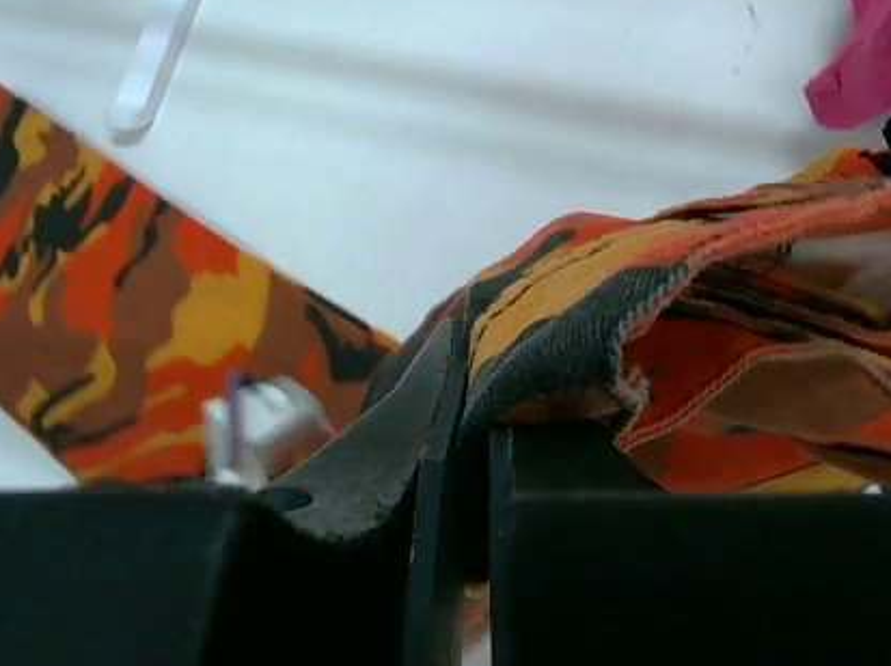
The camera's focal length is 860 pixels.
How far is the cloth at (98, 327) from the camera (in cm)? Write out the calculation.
Real size ≈ 19.7 cm
Edge pixels: (31, 431), (176, 207)
Apparent size = √((176 - 31)² + (431 - 207)²) = 267 px
Distance = focal length · real size / apparent size = 860 · 19.7 / 267 = 63.5 cm
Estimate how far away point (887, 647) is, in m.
0.03
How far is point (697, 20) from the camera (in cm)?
66.6
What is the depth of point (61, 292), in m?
0.67
